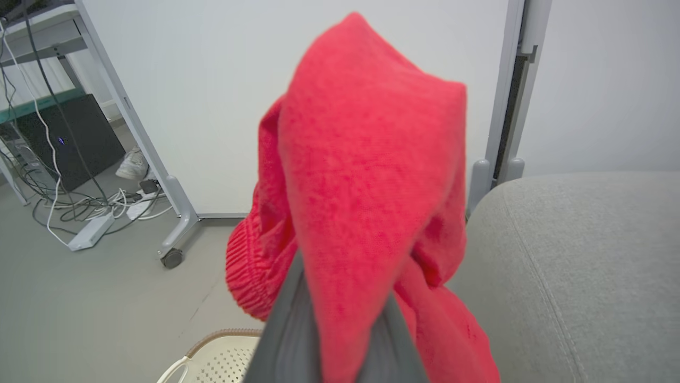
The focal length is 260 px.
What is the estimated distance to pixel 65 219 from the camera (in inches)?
46.36

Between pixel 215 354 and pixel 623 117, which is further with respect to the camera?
pixel 623 117

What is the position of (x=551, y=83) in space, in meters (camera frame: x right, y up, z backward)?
(0.455, 0.225, -0.531)

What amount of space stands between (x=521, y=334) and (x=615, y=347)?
0.075 metres

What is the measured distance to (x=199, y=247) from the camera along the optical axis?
89.2 centimetres

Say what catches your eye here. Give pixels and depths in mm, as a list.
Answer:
- grey seat (584, 266): 249 mm
- cream basket (212, 357): 458 mm

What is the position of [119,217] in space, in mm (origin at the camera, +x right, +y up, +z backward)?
(-975, -126, -1128)

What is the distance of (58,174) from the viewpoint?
1.336 meters

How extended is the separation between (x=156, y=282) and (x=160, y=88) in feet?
1.877

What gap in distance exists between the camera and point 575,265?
0.832ft

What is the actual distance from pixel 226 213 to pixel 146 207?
1.714 ft

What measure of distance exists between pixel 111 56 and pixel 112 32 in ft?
0.202

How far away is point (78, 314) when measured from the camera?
28.26 inches

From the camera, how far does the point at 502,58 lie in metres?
0.525

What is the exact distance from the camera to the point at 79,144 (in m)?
1.450

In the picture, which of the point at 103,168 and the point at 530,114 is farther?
the point at 103,168

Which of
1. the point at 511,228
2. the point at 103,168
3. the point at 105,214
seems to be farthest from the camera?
the point at 103,168

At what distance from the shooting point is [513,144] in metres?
0.622
